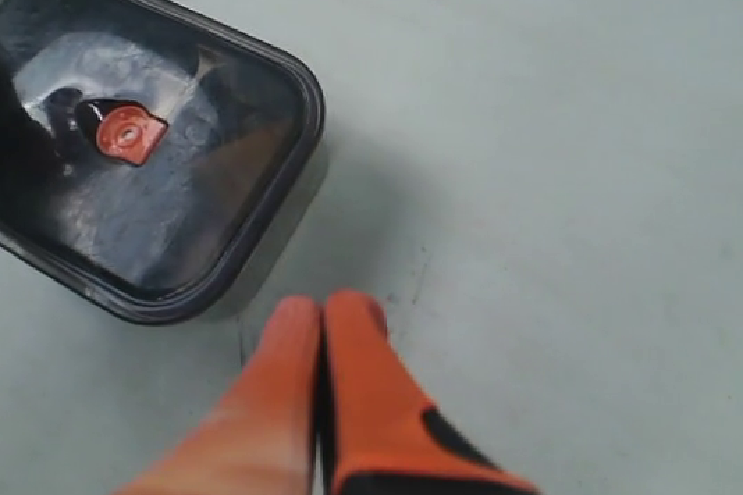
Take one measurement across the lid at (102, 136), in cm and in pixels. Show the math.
True span ≈ 15.4 cm
Edge pixels: (27, 261), (180, 7)
Apparent span = √((180 - 27)² + (261 - 7)²) = 297 px
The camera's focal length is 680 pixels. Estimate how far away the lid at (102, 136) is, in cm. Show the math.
Distance from the camera = focal length × true span / apparent span = 680 × 15.4 / 297 = 35.3 cm
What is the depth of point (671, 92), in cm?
37.1
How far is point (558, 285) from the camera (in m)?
0.34
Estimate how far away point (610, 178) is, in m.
0.36
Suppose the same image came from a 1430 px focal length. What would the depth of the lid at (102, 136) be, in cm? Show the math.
Distance from the camera = focal length × true span / apparent span = 1430 × 15.4 / 297 = 74.1 cm
